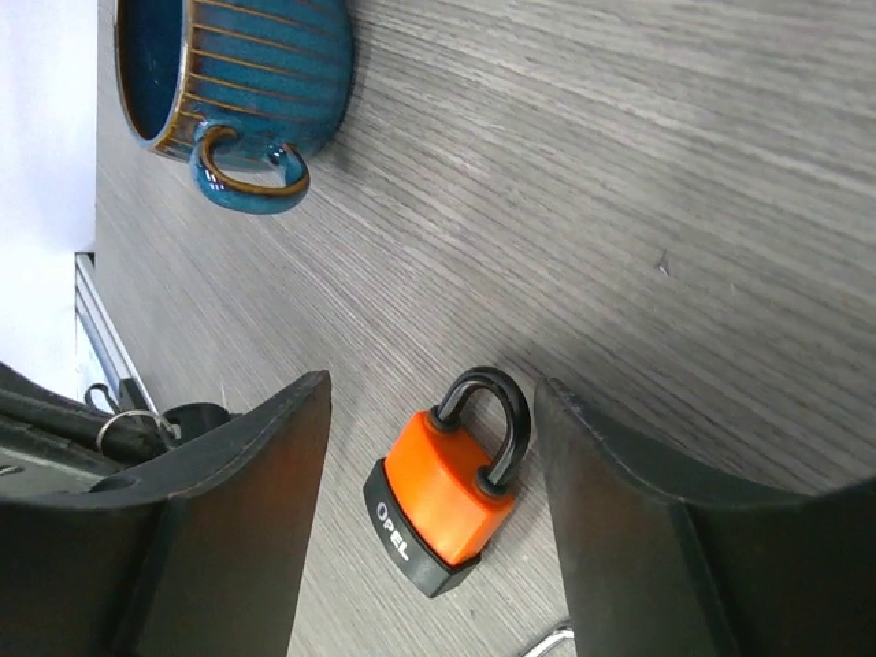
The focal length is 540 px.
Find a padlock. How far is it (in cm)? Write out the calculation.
Location: (440, 498)
Edges: (401, 432), (505, 515)
Size in pixels = sqrt((505 - 401)^2 + (515 - 432)^2) = 133 px
Physical size: about 4.2 cm
Depth = focal length * physical size / size in pixels = 540 * 4.2 / 133 = 17.1 cm
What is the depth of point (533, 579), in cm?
16.4
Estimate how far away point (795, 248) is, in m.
0.105
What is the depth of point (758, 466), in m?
0.115
